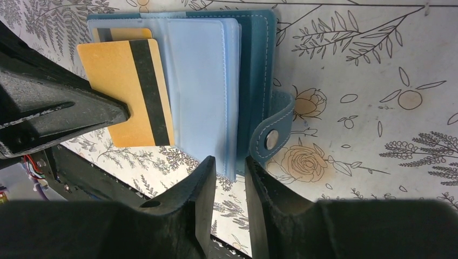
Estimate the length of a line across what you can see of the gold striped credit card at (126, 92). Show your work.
True span ≈ 8.2 cm
Endpoints: (116, 41), (137, 145)
Apparent span = sqrt((137 - 116)^2 + (145 - 41)^2) = 106 px
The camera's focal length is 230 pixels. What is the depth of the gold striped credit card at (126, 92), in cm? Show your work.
Distance = focal length * true span / apparent span = 230 * 8.2 / 106 = 17.8 cm
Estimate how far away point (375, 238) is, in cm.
3.0
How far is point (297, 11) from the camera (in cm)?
11.7
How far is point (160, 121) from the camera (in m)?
0.186
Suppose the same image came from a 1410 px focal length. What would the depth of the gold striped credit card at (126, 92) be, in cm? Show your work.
Distance = focal length * true span / apparent span = 1410 * 8.2 / 106 = 109.1 cm
